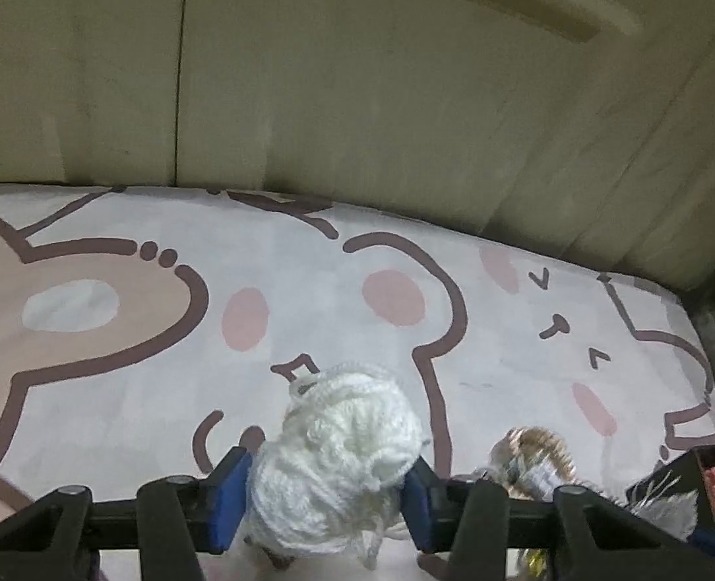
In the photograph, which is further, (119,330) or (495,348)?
(495,348)

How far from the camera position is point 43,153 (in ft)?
1.025

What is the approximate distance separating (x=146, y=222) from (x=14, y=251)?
0.101 metres

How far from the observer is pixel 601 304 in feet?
1.350

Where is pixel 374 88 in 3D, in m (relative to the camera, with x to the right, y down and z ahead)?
(0.013, -0.135, 0.309)

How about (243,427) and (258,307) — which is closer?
(243,427)

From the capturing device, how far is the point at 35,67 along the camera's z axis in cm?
25.7

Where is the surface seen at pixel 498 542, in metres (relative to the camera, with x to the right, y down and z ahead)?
(0.025, 0.042, 0.074)

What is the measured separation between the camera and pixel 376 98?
12.39 inches

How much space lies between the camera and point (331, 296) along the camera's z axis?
1.075 feet

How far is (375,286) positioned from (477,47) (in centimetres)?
17.9

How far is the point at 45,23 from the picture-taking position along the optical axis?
235mm

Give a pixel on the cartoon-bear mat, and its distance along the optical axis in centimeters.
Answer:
(61, 364), 24.4 centimeters

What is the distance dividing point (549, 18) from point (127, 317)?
0.327m

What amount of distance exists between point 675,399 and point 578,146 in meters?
0.238

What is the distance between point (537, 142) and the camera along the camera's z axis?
344 mm

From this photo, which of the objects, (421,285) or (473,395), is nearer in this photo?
(473,395)

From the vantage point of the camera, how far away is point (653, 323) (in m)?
0.424
